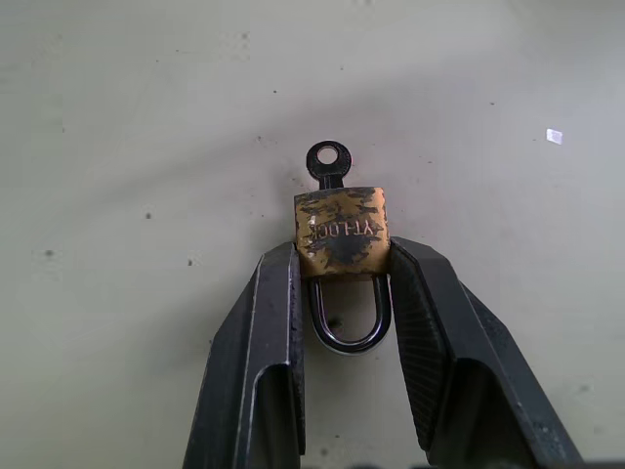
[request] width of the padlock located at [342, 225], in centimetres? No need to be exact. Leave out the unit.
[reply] 2
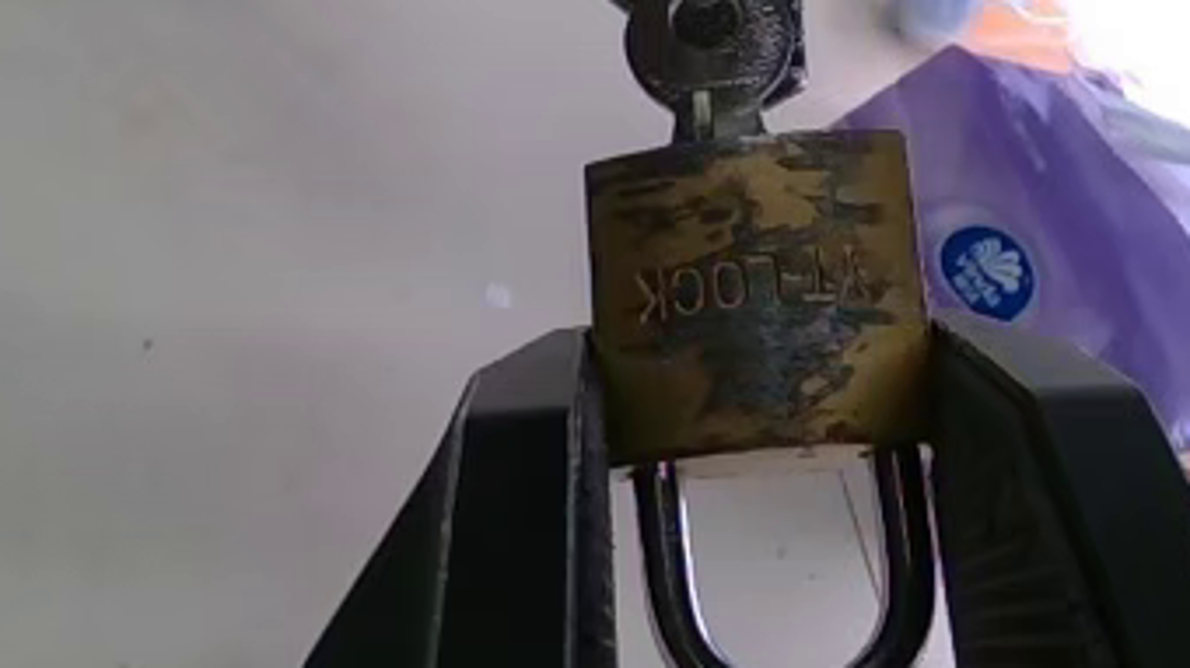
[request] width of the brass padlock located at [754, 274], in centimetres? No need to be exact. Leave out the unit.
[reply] 2
